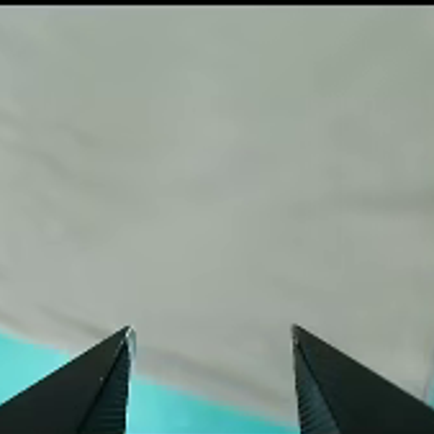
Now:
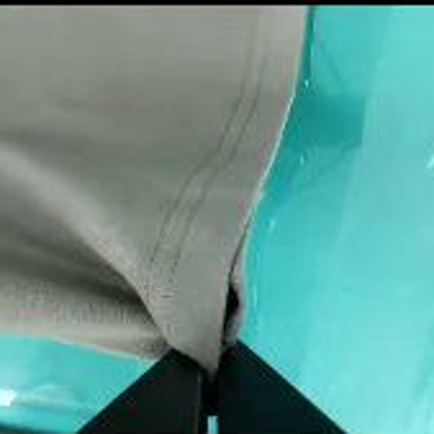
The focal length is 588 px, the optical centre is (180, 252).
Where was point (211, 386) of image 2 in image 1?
on the gripper
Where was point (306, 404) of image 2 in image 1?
on the gripper
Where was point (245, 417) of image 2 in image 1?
on the gripper
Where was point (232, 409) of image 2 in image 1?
on the gripper
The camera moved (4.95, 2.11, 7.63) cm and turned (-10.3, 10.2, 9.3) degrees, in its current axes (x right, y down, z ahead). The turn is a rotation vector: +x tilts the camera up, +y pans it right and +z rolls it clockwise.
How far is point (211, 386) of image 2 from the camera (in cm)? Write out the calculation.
In image 1: it moves with the camera, so can't triangulate
Estimated depth ~ 13.1 cm
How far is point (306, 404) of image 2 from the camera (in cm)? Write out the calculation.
In image 1: it moves with the camera, so can't triangulate
Estimated depth ~ 12.0 cm
